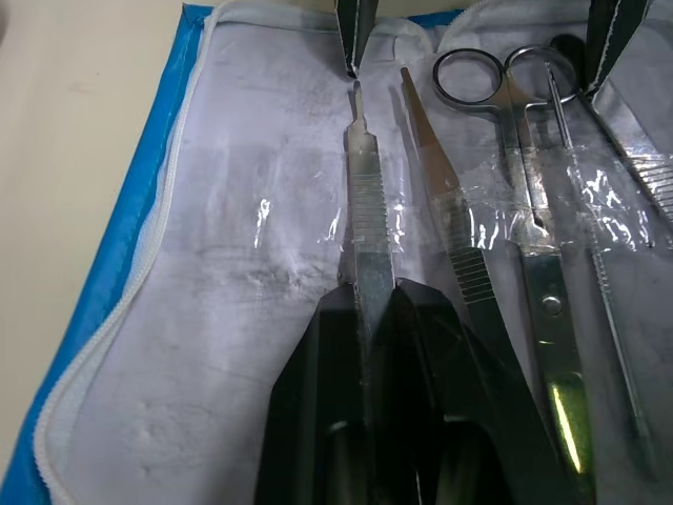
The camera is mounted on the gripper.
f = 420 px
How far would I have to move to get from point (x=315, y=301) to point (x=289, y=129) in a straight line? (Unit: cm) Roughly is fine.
6 centimeters
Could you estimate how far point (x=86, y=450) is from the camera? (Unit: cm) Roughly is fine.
8 centimeters
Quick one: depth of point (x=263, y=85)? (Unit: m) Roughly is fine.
0.14 meters
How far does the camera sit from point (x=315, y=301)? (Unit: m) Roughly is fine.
0.10 meters
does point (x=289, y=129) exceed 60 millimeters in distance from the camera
yes
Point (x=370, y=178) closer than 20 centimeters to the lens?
yes
